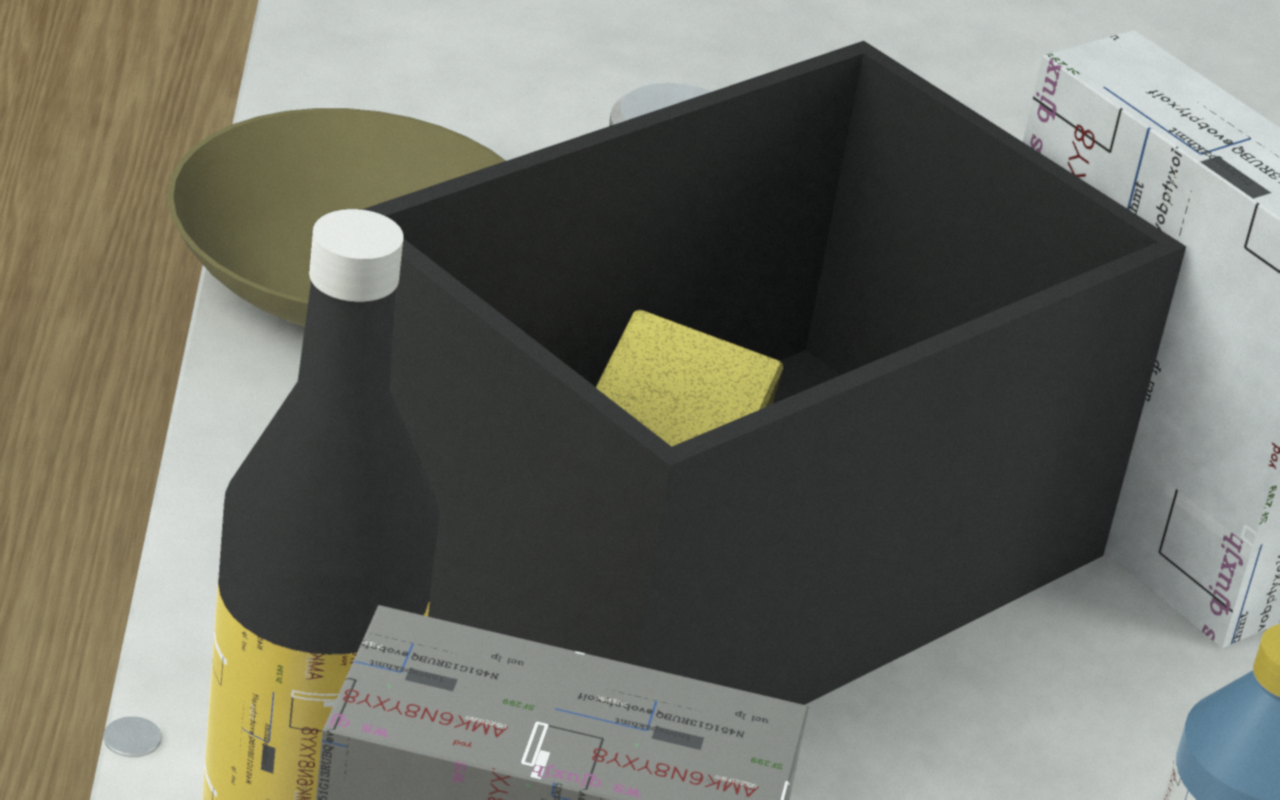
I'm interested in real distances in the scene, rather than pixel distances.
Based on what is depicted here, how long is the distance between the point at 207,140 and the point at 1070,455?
46.5 centimetres

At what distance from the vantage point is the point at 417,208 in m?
1.365

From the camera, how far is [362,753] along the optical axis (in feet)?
3.341

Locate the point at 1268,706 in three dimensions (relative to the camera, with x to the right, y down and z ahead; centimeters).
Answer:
(23.3, 11.3, 122.2)

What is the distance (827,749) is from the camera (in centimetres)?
137.8

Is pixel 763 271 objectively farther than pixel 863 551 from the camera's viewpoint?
Yes

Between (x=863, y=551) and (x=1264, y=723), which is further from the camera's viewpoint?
(x=863, y=551)

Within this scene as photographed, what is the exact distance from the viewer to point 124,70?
11.603 feet

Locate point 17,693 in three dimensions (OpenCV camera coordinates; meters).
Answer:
(-0.511, 0.241, 2.707)

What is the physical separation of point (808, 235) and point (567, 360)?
0.149 m

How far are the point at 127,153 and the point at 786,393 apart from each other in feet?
6.341

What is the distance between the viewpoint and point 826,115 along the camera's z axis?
152.5 centimetres

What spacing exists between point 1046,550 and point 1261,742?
0.264 metres

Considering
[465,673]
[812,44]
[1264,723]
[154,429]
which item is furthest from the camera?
[154,429]

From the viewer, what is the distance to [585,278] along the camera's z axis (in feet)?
4.809

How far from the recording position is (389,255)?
3.581 feet

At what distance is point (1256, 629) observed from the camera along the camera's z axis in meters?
1.478
